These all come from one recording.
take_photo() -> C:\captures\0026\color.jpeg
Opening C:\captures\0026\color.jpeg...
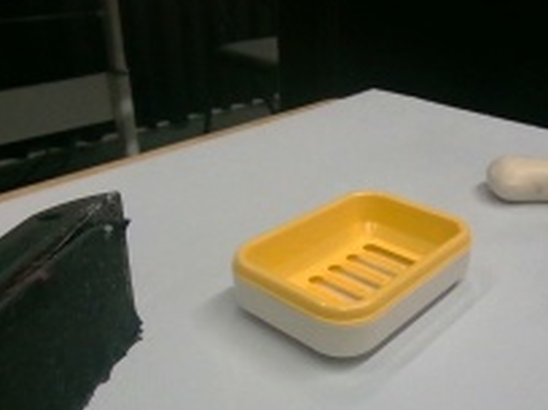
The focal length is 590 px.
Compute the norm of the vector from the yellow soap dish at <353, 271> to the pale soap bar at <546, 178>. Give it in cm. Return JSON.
{"estimate_cm": 19.9}

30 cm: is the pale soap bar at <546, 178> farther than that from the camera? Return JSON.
{"estimate": true}

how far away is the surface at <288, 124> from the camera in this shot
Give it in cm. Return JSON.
{"estimate_cm": 66.0}

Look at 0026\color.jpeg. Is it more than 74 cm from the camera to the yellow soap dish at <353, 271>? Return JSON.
{"estimate": false}

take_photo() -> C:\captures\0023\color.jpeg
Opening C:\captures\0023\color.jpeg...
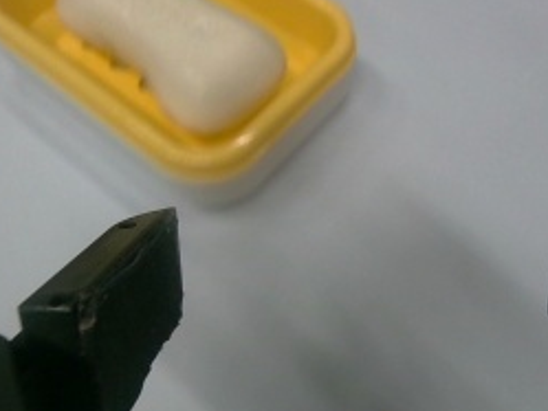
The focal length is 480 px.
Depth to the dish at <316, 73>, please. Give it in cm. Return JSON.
{"estimate_cm": 17.2}

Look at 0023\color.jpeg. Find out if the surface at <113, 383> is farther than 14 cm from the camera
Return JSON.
{"estimate": false}

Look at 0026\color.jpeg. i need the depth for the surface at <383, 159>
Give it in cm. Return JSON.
{"estimate_cm": 55.6}

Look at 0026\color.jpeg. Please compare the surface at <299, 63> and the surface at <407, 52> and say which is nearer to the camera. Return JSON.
{"estimate": "surface at <407, 52>"}

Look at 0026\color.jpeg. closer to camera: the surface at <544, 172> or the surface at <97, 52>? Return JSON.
{"estimate": "surface at <544, 172>"}

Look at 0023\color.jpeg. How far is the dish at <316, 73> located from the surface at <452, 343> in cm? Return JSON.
{"estimate_cm": 10.9}

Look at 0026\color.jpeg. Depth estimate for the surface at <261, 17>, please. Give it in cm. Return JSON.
{"estimate_cm": 245.1}

